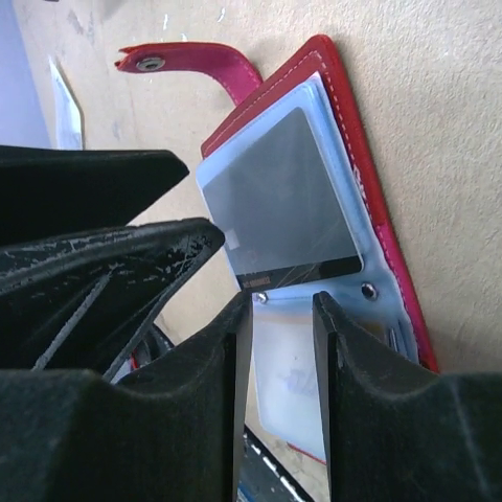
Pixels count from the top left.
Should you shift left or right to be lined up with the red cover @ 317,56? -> Right.
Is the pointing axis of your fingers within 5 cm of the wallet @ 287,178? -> Yes.
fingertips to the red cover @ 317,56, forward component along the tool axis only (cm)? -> 3.8 cm.
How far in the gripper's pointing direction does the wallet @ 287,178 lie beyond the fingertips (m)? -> 0.029 m.
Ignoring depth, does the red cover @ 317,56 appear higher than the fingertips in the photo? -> Yes.
